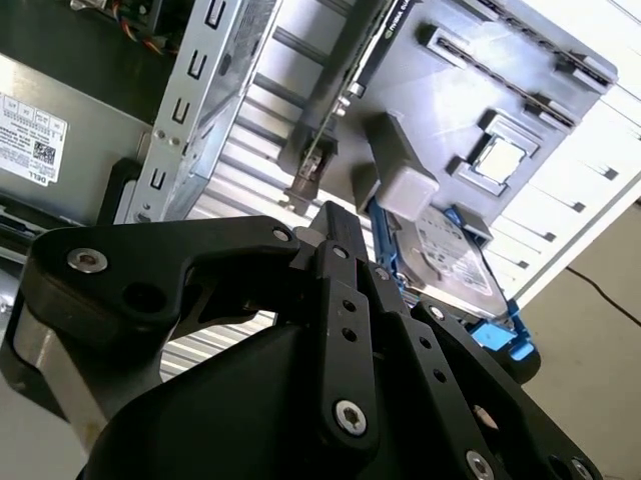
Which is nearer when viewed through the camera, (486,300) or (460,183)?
(486,300)

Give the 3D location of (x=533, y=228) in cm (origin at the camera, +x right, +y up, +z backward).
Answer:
(21.9, 1.1, -40.3)

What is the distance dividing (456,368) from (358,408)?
0.051m

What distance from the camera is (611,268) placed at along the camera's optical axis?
55.69 inches

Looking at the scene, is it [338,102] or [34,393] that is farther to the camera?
[338,102]

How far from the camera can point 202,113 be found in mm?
187

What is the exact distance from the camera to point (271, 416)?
65 mm

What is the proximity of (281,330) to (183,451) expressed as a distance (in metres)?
0.035

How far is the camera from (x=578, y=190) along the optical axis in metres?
0.380

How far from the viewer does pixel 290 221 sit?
401mm

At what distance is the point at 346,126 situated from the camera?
1.124ft

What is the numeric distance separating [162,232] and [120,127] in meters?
0.137

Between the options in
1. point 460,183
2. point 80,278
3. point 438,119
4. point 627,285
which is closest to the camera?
point 80,278

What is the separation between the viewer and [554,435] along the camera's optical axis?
0.085 metres

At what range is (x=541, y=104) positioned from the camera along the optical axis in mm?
311

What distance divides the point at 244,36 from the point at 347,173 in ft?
0.609

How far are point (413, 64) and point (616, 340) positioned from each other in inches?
71.56

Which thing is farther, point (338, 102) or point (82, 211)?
point (338, 102)

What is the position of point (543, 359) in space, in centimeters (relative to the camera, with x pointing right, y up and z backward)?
(94.6, -51.0, -165.8)

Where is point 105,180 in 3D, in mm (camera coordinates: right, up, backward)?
(-115, 32, -212)

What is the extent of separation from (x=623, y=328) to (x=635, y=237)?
0.454m

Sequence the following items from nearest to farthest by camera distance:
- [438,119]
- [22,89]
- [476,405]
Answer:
[476,405] < [22,89] < [438,119]

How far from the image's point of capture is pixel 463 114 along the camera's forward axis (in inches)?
13.22
